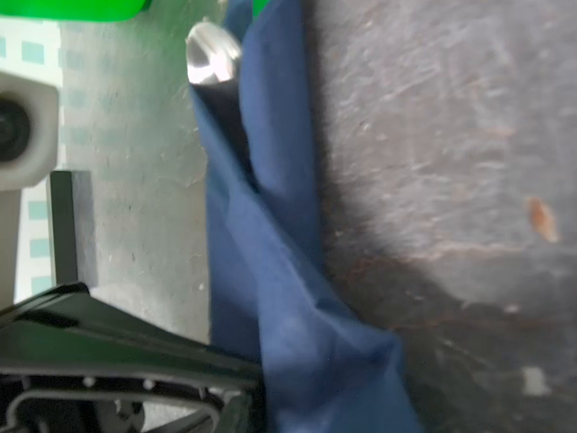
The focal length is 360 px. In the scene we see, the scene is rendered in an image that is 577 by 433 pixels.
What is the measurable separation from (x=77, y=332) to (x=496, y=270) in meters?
0.111

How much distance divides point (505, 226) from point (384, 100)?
35 mm

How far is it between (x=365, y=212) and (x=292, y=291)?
0.083ft

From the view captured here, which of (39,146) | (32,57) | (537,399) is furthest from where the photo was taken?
(32,57)

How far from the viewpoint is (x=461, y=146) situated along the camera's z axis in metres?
0.067

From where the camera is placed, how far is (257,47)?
8.8cm

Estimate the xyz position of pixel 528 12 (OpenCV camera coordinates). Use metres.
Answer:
(0.038, -0.031, 0.057)

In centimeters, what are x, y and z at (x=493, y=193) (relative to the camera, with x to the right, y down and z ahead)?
(3.6, -0.4, 6.3)

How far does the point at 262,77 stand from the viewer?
0.089 m

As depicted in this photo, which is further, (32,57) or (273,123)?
(32,57)

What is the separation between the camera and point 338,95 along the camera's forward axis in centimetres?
9.0

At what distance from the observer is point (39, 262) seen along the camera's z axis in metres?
0.614

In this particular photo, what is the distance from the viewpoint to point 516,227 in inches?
2.38

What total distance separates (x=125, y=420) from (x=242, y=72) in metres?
0.117

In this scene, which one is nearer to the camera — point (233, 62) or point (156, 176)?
point (233, 62)

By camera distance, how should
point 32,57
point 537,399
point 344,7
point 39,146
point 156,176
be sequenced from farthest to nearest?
point 32,57 → point 156,176 → point 39,146 → point 344,7 → point 537,399

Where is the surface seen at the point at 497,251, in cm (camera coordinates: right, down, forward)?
(3.7, 0.6, 6.3)

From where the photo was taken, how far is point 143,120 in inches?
8.87

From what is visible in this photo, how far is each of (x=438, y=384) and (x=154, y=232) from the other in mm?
181

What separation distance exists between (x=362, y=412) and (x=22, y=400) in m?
0.086

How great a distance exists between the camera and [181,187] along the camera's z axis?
0.587 ft

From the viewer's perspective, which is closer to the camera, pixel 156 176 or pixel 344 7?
pixel 344 7

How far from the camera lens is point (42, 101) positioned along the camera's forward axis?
112 mm
